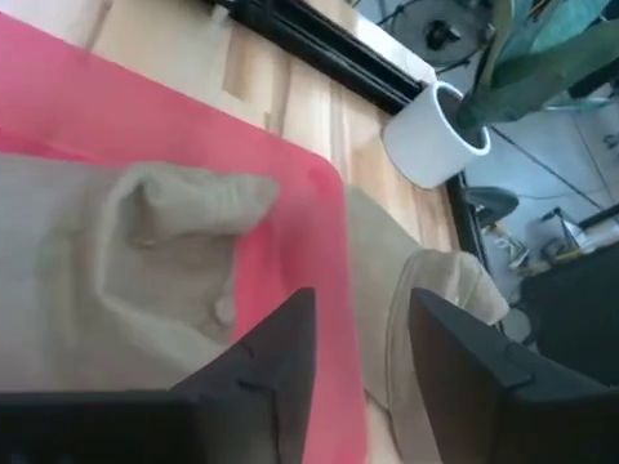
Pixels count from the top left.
**i need the depth for the white pot near x=435, y=134**
42.1 cm.

**i need the depth for the tan hat near x=114, y=284**
18.5 cm.

**i need the depth for pixel x=103, y=358**
17.1 cm.

**i need the depth for pixel x=427, y=58**
256.3 cm.

